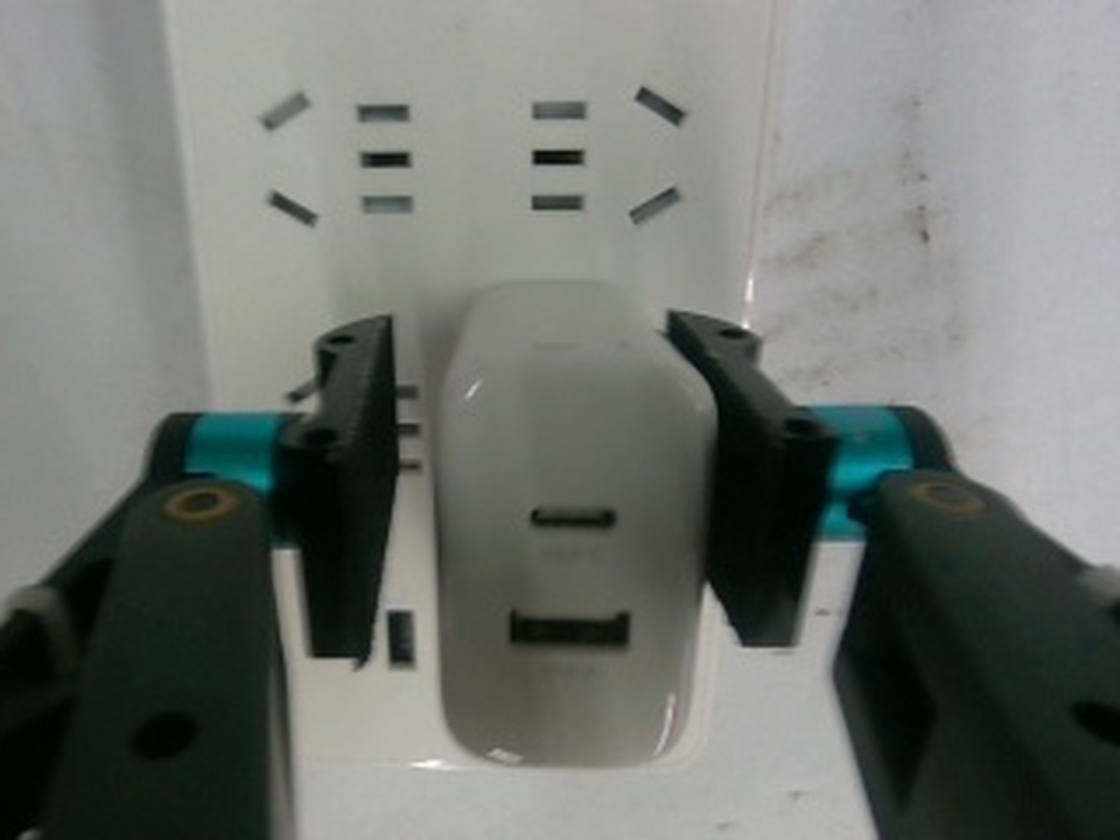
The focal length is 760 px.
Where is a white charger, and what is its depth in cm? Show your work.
Pixel: (575, 428)
Edges: (439, 523), (705, 523)
Apparent span = 705 − 439 = 266 px
Actual span ≈ 3.1 cm
Distance = focal length × actual span ÷ apparent span = 760 × 3.1 ÷ 266 = 8.9 cm
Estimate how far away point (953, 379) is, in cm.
14.8
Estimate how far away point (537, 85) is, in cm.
10.8
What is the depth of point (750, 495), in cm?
8.2
